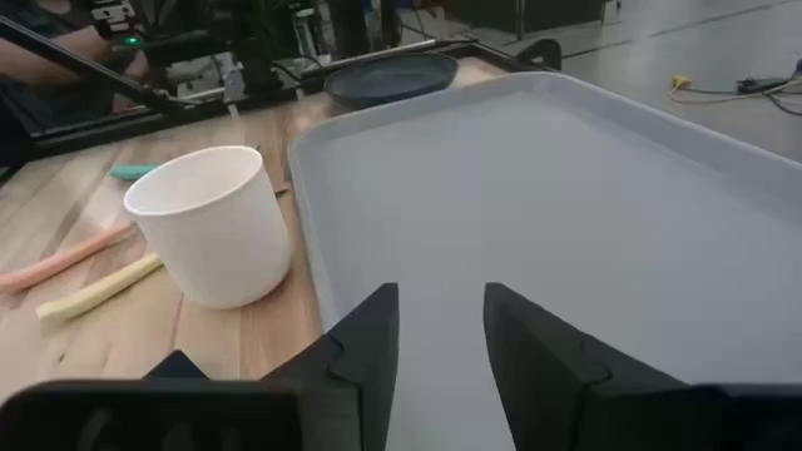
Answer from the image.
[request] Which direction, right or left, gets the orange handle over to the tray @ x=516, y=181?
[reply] Right
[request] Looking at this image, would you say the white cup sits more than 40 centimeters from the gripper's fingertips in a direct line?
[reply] No
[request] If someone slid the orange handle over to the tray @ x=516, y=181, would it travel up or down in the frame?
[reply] Up
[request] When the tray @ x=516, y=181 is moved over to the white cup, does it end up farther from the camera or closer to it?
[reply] Closer
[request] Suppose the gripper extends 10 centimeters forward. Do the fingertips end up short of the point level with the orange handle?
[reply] Yes
